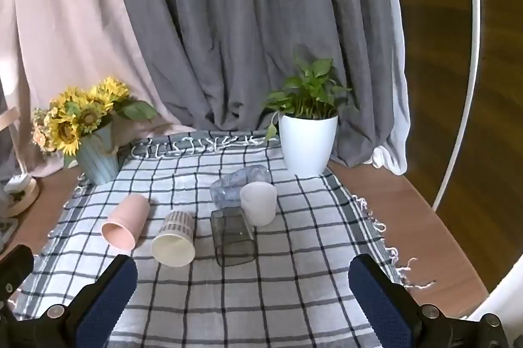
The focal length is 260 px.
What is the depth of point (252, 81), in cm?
63.0
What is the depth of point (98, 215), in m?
0.541
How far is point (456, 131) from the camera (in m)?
0.385
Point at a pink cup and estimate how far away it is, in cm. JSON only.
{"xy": [123, 228], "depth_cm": 45.6}
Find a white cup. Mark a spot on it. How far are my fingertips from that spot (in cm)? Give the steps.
Where the fingertips would meet: at (244, 252), depth ≈ 12.9 cm
White cup: at (258, 195), depth ≈ 47.7 cm
Forward = object depth - fingertip depth = 47.7 - 12.9 = 34.8 cm
Right of the fingertips ≈ 2.9 cm
Down from the fingertips ≈ -1.0 cm
Total distance = sqrt(forward^2 + right^2 + down^2) = sqrt(34.8^2 + 2.9^2 + (-1.0)^2) = 34.9 cm
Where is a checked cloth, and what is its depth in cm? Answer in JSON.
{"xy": [281, 319], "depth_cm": 33.0}
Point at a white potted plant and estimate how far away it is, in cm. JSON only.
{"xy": [307, 104], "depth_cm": 55.9}
